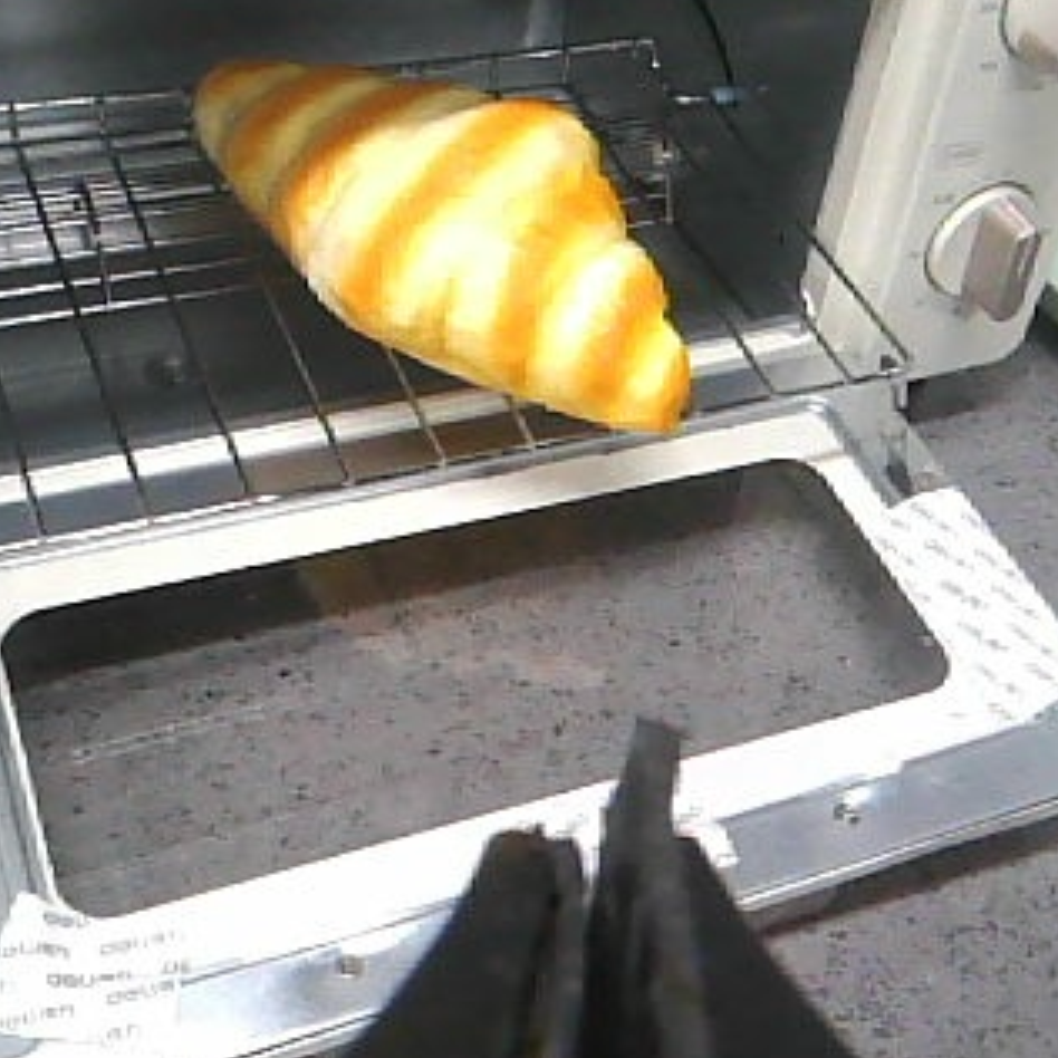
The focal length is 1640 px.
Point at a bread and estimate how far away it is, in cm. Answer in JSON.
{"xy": [450, 215], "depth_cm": 38.4}
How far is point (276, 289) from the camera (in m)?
0.507
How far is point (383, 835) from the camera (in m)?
0.400
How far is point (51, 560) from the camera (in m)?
0.397
